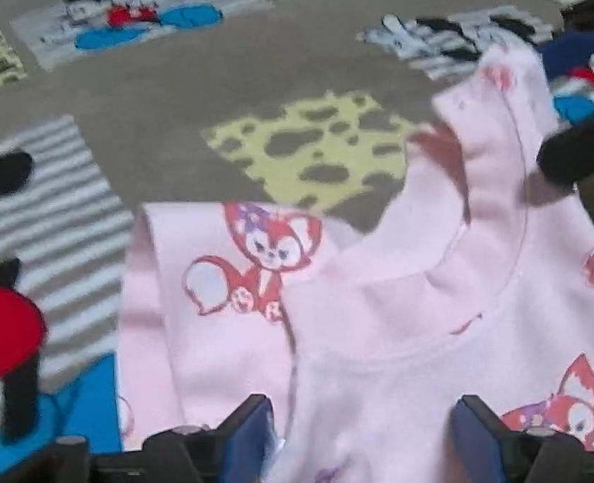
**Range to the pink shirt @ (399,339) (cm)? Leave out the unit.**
15.8

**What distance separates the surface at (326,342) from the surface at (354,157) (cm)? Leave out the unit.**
23.0

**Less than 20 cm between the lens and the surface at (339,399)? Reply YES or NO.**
YES

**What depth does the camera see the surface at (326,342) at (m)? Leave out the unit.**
0.151

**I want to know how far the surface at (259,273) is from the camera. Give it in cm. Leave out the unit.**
16.4

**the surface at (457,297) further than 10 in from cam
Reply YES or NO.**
NO

